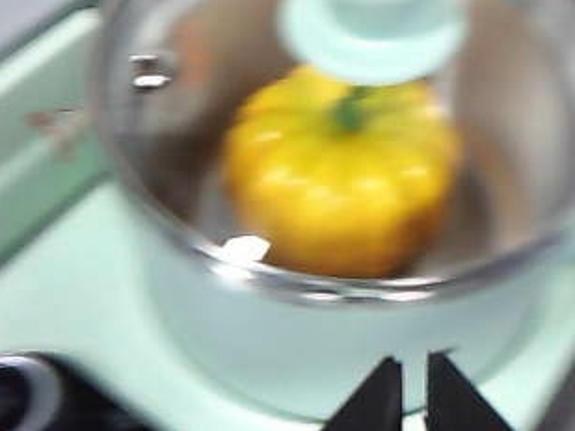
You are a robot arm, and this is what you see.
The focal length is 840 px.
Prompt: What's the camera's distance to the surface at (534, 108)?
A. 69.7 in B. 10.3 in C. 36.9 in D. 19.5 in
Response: B. 10.3 in

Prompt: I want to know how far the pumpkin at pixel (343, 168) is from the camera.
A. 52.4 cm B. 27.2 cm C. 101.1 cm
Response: B. 27.2 cm

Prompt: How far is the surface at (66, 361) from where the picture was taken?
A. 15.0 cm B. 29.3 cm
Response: B. 29.3 cm

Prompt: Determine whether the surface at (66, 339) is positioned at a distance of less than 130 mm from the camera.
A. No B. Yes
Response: A. No

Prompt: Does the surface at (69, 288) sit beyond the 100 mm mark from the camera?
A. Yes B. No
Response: A. Yes

